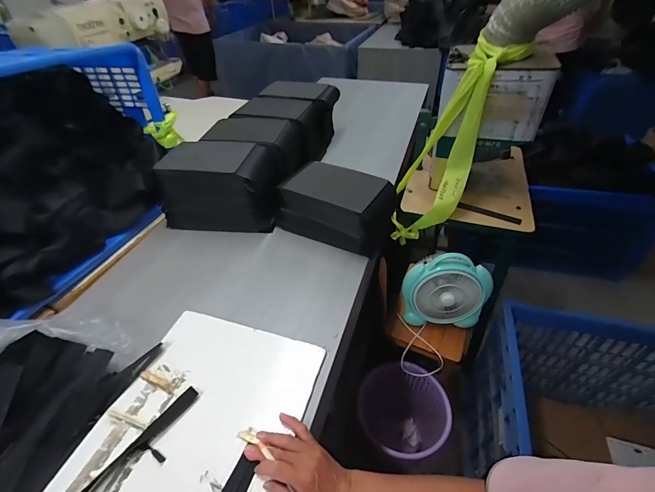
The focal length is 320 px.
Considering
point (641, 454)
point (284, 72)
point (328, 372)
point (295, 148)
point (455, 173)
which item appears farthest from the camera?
point (284, 72)

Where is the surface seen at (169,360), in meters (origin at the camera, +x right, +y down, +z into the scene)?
(-0.291, 0.211, 0.587)

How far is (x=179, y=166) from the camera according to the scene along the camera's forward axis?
76.4 cm

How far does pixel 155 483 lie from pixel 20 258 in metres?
0.506

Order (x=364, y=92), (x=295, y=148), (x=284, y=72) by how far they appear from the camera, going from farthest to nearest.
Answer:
(x=284, y=72) → (x=364, y=92) → (x=295, y=148)

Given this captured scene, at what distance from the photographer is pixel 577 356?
1025mm

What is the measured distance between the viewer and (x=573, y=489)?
225mm

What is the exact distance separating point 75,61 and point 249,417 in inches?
33.39

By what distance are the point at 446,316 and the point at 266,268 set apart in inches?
22.16

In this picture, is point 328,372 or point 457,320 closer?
point 328,372

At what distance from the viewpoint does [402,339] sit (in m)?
0.951

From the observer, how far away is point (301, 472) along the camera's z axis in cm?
43.6

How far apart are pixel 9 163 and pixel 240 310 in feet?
1.716

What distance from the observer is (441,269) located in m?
0.877

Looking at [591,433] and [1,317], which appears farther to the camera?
[591,433]

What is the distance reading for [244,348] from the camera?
0.598 m

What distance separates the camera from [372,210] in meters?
0.737

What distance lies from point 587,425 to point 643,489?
4.117 feet

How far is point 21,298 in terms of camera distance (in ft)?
2.056

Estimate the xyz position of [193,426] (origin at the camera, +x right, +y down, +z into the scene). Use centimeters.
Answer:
(-21.2, 28.5, 50.4)

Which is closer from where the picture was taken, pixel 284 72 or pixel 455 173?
pixel 455 173

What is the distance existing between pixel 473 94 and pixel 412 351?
700mm

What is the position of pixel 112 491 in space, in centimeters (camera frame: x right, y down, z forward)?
(-30.3, 34.7, 45.0)
